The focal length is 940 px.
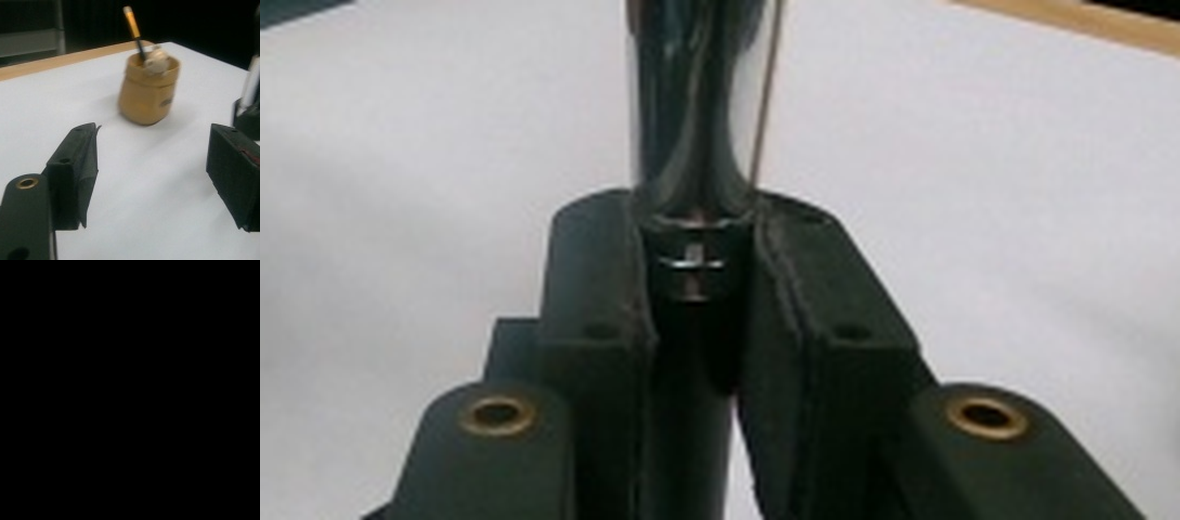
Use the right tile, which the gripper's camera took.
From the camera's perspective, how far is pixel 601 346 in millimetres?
73

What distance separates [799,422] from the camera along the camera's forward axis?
0.08 meters

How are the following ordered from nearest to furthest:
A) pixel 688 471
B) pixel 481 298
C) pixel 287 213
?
pixel 688 471
pixel 481 298
pixel 287 213

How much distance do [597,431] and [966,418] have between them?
0.093 feet

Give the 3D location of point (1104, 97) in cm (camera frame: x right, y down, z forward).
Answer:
(14.7, -6.3, 37.8)

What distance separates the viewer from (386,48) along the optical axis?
1.357ft

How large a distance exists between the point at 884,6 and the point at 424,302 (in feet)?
0.96

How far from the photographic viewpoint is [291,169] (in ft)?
1.06

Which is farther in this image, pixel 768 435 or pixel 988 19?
pixel 988 19

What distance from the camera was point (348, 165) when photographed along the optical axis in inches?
12.84

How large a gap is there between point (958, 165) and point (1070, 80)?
9.1 centimetres

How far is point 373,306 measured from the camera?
0.848 feet

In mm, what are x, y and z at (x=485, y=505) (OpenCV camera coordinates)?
(-15, 16, 60)

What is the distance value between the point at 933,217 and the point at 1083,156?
0.235 feet

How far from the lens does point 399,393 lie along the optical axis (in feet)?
0.76

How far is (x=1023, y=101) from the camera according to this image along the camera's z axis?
37.6 cm

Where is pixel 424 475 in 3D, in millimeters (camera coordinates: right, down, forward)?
(-20, 15, 62)

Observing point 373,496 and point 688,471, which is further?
point 373,496

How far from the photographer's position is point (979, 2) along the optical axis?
52.1 centimetres

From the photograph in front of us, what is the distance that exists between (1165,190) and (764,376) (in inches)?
10.66

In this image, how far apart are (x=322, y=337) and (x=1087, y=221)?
0.761 ft

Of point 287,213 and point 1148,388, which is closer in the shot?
point 1148,388

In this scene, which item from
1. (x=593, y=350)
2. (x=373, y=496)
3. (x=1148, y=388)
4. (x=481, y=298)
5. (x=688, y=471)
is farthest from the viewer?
(x=481, y=298)
